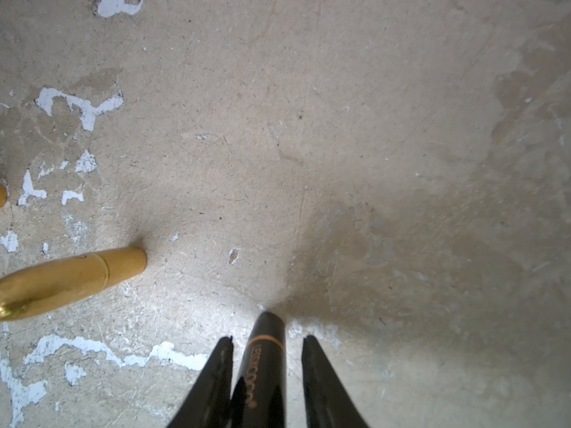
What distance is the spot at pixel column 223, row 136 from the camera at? In camera coordinates, the spot at pixel column 223, row 136 has a depth of 14.3 centimeters.
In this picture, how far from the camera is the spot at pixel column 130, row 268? Looking through the camera, the spot at pixel column 130, row 268 is about 12.9 centimeters away.
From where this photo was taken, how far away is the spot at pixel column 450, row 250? In this image, the depth of the spot at pixel column 450, row 250 is roughly 14.1 centimeters.
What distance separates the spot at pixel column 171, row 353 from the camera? The spot at pixel column 171, row 353 lies at roughly 14.4 centimeters from the camera.
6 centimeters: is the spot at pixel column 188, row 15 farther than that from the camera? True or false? True.
